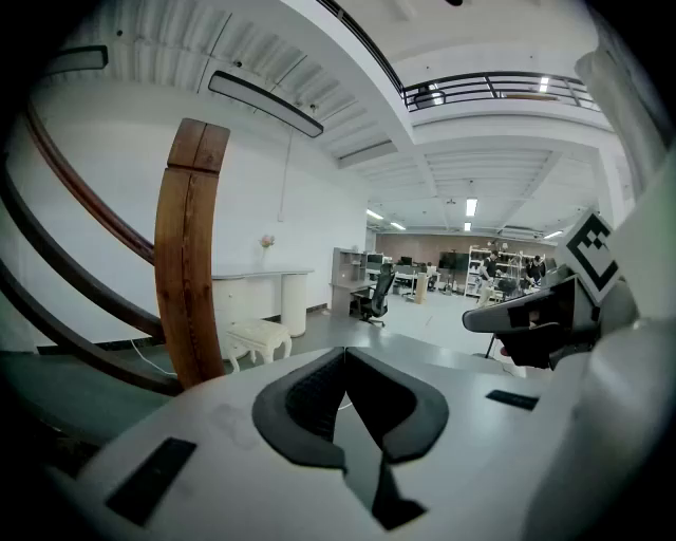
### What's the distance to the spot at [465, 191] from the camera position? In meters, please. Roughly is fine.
That's 2.74 meters.

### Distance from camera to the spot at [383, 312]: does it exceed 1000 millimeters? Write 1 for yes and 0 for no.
1

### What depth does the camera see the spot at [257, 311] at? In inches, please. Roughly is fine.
It's roughly 68 inches from the lens.

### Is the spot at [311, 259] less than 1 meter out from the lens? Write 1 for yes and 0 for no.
0

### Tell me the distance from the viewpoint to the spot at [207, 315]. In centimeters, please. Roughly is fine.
Approximately 35 centimeters.

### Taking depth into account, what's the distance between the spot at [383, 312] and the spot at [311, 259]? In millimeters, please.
It comes to 1323 millimeters.

